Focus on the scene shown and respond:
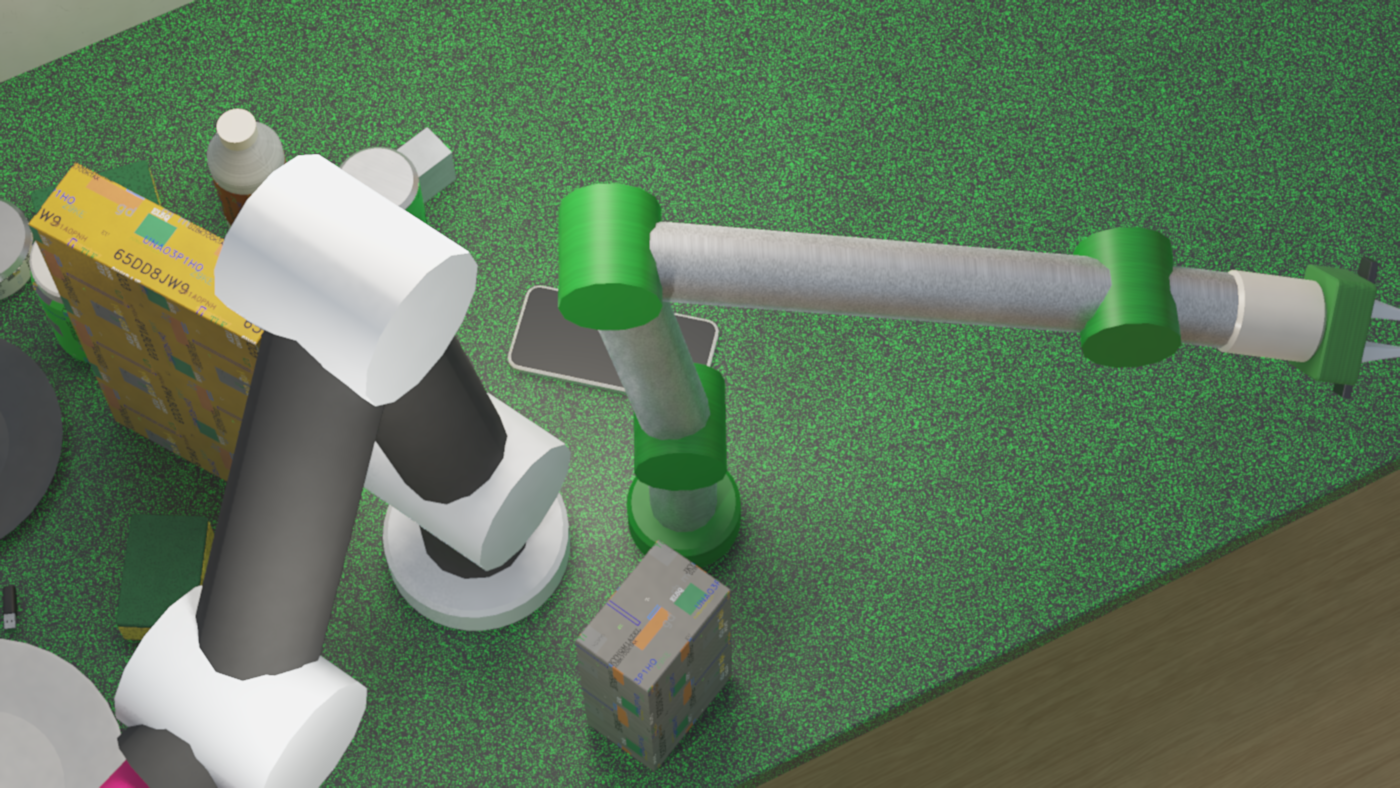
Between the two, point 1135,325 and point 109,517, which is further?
point 109,517

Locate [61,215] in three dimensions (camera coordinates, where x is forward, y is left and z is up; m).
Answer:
(2.074, 0.445, 0.124)

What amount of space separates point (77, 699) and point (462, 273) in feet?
2.050

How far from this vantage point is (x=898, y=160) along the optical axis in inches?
96.59

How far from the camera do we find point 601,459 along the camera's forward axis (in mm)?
2339

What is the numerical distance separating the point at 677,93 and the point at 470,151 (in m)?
0.180

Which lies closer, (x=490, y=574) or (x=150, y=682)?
(x=150, y=682)

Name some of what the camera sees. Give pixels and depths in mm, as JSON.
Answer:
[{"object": "block", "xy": [430, 162], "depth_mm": 2409}, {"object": "plug", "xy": [9, 607], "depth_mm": 2279}]

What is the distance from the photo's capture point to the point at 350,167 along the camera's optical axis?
91.21 inches

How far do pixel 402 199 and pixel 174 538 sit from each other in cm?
31.4

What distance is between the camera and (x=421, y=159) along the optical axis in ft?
7.908

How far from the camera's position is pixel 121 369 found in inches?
88.07

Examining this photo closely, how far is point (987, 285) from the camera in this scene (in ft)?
6.435

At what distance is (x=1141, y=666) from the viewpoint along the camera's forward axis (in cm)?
301.6

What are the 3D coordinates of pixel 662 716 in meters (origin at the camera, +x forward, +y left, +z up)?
(2.145, 0.027, -0.233)

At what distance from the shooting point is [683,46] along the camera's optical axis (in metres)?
2.505

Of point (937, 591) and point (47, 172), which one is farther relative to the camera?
point (47, 172)

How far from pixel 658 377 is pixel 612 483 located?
1.012 ft
